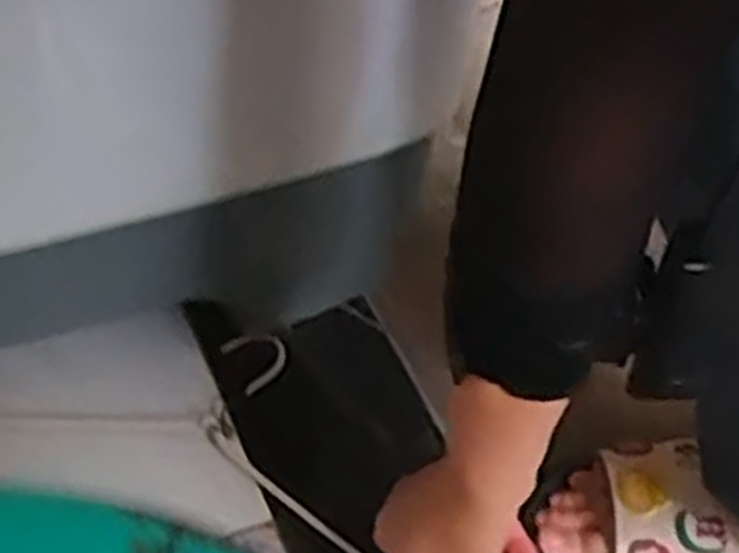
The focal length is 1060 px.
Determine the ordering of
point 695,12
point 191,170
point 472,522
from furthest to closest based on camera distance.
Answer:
point 191,170 > point 472,522 > point 695,12

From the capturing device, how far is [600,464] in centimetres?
69.4

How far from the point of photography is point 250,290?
712 mm

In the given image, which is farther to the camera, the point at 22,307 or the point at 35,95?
the point at 22,307

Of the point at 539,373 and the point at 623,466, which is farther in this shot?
the point at 623,466

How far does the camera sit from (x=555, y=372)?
428 millimetres

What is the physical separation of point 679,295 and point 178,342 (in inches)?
14.48

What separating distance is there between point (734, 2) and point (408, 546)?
0.29 m

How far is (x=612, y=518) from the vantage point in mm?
665

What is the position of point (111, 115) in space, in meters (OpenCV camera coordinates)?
(-0.133, -0.083, 0.546)

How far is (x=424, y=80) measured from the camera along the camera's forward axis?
2.066 feet

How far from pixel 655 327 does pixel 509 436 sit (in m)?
0.09

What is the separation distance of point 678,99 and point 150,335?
40.9cm

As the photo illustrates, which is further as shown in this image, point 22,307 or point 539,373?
point 22,307

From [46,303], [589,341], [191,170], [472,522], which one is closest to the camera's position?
[589,341]

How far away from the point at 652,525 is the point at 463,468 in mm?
205

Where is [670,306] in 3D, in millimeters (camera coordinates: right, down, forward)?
(118, 13, 428)

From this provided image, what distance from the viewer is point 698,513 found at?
2.094 feet

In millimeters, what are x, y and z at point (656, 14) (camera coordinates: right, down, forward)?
(93, -85, 364)

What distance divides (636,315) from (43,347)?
0.39 metres

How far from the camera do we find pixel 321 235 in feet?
2.35

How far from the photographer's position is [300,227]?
2.301 ft

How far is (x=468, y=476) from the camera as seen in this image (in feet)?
1.62
